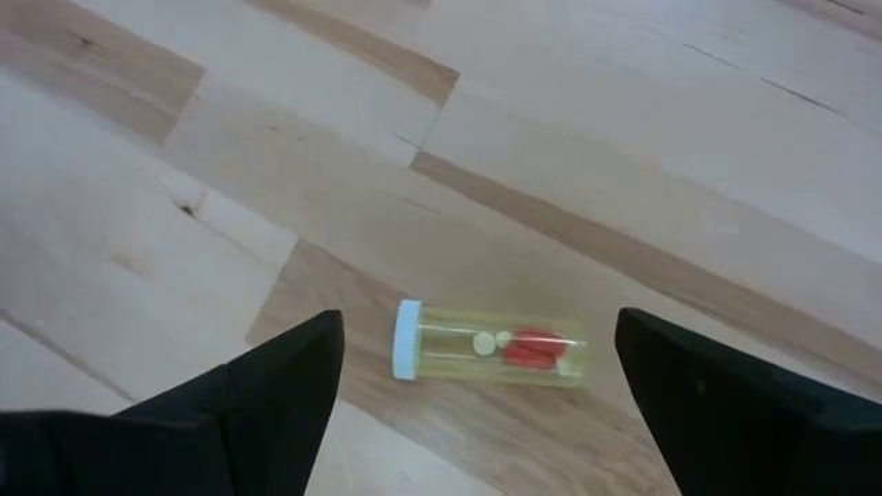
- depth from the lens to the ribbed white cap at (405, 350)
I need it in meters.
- approx. 0.151 meters
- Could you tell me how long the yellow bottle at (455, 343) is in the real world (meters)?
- approx. 0.069 meters
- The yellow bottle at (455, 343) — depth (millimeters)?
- approx. 166 millimeters
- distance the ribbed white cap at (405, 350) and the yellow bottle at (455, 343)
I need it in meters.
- approx. 0.023 meters
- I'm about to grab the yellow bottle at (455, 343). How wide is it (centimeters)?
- approx. 2.4 centimeters
